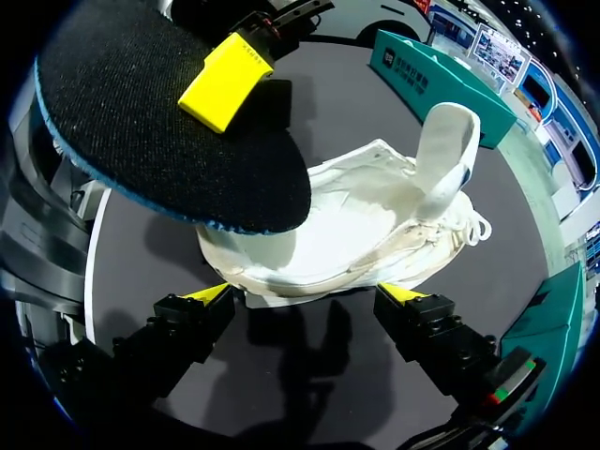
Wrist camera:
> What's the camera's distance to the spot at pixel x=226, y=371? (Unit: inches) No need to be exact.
Looks like 6 in.
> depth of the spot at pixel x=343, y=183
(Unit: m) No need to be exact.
Around 0.15 m.
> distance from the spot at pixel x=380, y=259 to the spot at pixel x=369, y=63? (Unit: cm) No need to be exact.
Best guess: 64 cm.
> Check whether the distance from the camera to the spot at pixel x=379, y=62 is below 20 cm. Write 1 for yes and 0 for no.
0
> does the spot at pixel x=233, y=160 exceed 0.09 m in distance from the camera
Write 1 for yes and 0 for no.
0
